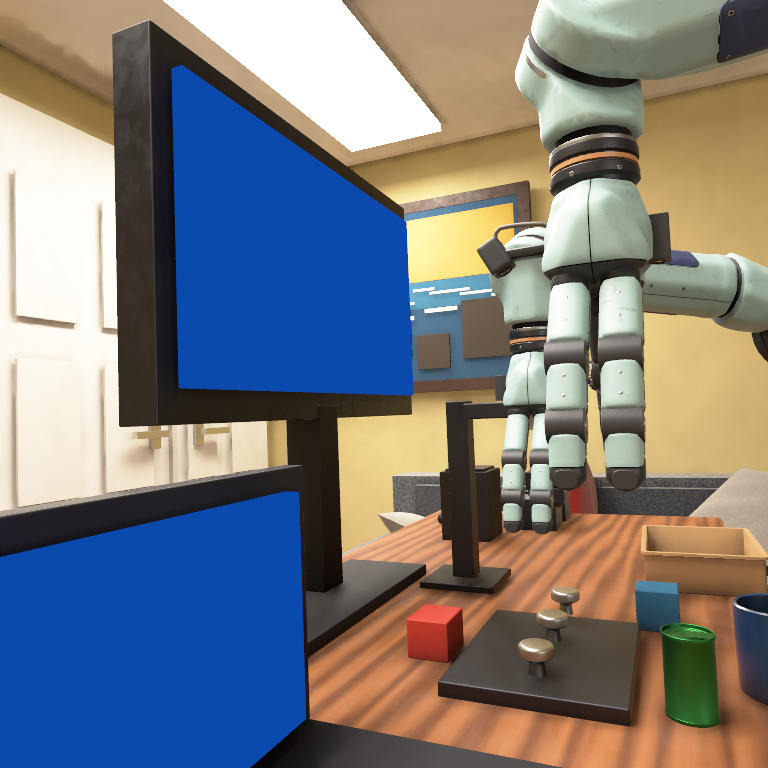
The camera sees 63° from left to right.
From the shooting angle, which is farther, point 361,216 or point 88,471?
point 88,471

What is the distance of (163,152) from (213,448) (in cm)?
255.7

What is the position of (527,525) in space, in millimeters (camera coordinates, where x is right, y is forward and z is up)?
(335, 1456, -330)

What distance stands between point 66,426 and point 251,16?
162.3 centimetres

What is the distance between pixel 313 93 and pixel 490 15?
81.5cm

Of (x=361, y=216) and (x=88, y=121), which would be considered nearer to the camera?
(x=361, y=216)

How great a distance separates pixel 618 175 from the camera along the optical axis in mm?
410

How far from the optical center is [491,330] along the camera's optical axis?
312.3 centimetres

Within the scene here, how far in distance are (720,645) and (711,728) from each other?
0.212 meters

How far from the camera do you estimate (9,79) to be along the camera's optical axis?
2360 mm

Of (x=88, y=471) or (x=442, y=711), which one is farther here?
(x=88, y=471)

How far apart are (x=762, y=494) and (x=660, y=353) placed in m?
0.869

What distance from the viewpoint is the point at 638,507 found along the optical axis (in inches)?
100.88

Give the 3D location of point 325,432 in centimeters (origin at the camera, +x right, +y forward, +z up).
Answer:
(-9.1, 96.9, -7.5)

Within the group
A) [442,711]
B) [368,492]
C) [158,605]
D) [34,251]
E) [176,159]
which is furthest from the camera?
[368,492]

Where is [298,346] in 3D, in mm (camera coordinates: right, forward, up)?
(-121, 882, 53)

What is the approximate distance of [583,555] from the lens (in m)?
1.190

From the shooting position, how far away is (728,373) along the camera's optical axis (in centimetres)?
277.6

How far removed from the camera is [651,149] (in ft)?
9.625

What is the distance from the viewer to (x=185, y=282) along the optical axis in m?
0.682

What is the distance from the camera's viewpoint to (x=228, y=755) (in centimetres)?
43.1

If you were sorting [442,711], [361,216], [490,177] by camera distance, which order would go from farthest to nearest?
[490,177]
[361,216]
[442,711]

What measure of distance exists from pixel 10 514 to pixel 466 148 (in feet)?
10.922
